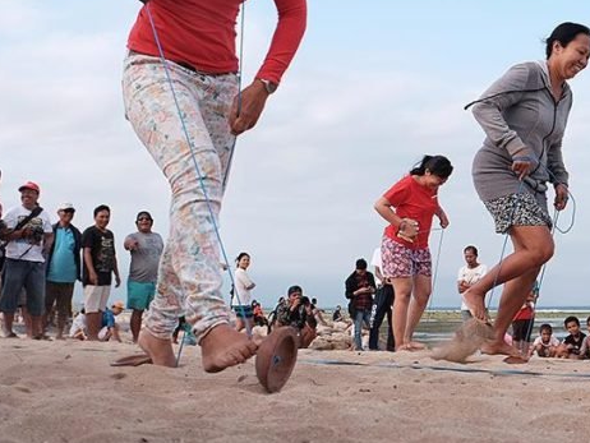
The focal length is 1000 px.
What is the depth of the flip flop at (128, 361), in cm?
432.0
